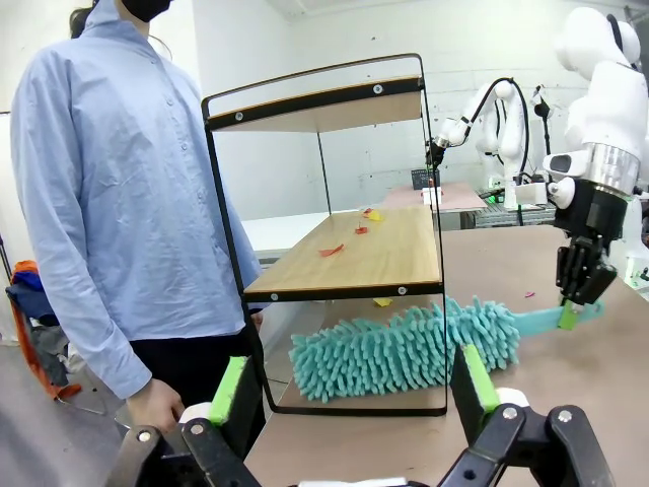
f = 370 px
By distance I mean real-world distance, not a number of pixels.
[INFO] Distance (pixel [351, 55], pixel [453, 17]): 3.6 feet
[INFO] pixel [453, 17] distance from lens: 9.5 feet
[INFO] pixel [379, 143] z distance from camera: 11.2 feet
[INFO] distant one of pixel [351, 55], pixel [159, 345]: pixel [351, 55]
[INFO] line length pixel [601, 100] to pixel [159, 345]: 2.4 feet
